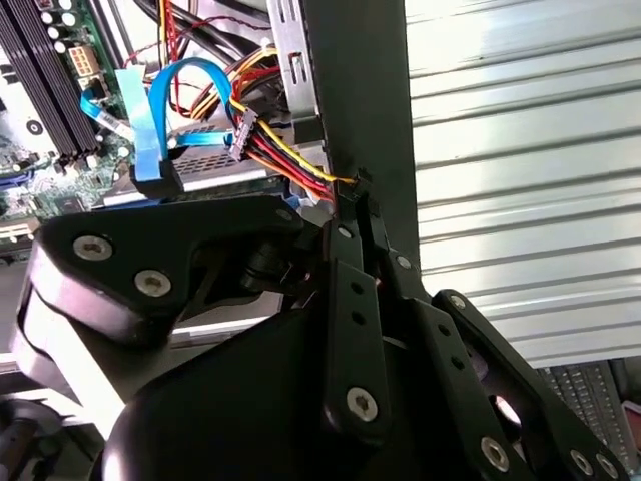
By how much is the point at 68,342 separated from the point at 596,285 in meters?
0.499

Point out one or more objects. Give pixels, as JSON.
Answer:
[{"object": "blue flat cable", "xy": [155, 108]}]

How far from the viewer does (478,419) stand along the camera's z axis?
73 mm

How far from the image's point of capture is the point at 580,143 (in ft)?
1.131

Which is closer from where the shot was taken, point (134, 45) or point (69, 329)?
point (69, 329)

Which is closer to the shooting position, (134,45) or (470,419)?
(470,419)

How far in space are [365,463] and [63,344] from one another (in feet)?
0.187

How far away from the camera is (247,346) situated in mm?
76

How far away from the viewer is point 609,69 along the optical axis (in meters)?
0.313

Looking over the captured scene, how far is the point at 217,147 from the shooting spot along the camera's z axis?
25.2 cm

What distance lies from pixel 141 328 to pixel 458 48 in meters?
0.317

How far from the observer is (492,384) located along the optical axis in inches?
4.10

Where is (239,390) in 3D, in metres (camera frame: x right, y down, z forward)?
(-0.013, 0.026, 0.067)

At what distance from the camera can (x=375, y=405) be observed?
0.067m

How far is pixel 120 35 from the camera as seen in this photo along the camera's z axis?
287mm

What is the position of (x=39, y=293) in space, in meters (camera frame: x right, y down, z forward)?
(-0.050, 0.010, 0.071)

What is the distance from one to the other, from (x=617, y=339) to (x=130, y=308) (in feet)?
1.870

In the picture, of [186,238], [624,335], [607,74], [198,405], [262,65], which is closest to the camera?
[198,405]
